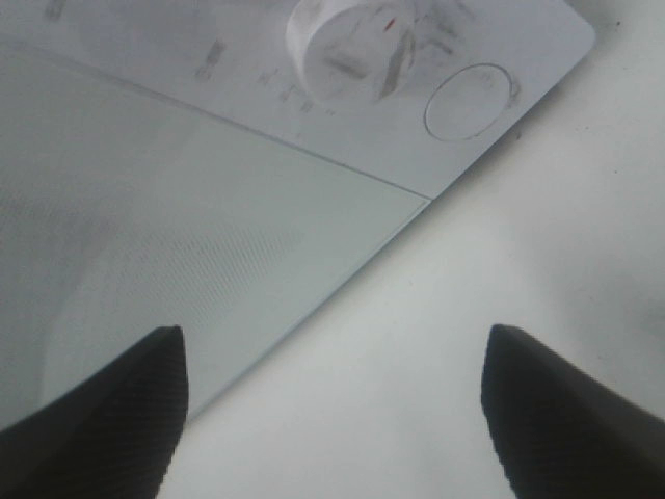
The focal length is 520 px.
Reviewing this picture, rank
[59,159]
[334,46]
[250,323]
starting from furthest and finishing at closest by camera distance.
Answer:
[250,323] > [59,159] > [334,46]

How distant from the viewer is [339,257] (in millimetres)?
259

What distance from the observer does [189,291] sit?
0.247 metres

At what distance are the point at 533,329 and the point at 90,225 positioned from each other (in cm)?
17.8

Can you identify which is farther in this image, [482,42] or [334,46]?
[482,42]

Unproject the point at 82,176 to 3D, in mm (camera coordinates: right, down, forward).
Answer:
(-86, -18, 181)

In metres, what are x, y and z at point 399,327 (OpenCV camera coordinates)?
(0.035, 0.050, 0.265)

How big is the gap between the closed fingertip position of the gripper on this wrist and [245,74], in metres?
0.097

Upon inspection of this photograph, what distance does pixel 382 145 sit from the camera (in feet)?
0.678

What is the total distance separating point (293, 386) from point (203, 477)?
11.6cm

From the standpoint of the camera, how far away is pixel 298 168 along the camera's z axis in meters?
0.205

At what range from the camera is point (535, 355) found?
0.101m

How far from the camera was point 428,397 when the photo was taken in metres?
0.241

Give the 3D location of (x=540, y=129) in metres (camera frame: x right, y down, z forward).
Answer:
(0.092, -0.044, 0.230)

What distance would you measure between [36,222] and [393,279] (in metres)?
0.167

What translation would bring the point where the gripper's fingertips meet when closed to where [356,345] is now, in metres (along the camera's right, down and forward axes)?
(0.014, 0.032, 0.164)

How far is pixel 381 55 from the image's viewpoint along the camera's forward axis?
0.506 ft

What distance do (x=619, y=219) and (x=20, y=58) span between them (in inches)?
8.06

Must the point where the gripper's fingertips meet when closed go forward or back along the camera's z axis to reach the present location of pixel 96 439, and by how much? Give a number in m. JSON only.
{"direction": "back", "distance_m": 0.042}

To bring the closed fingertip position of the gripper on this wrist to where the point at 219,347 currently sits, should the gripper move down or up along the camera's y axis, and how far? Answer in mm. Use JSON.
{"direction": "down", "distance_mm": 36}

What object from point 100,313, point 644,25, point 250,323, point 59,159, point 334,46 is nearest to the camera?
point 334,46

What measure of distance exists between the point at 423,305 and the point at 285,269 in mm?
70

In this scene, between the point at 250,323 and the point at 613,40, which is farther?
the point at 250,323

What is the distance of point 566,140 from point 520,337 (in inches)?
5.45

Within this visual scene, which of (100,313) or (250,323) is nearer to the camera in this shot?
(100,313)

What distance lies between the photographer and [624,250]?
19.2cm

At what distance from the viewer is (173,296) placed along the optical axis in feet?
0.808
